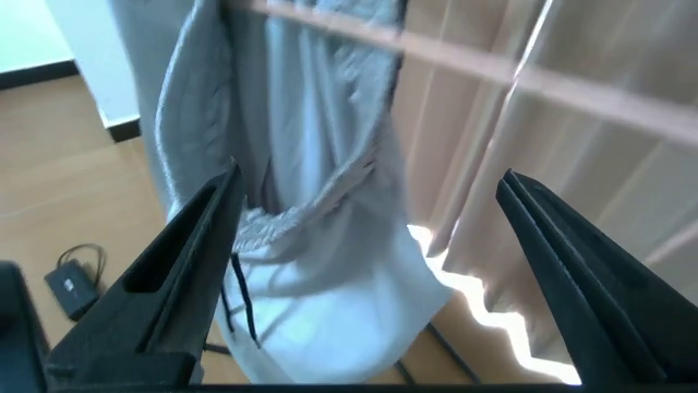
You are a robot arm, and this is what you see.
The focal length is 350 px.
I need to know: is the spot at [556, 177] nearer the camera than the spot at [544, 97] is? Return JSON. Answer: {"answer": false}
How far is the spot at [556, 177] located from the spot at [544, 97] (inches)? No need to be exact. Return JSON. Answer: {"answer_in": 5}
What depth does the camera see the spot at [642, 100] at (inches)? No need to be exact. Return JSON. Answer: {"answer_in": 16}
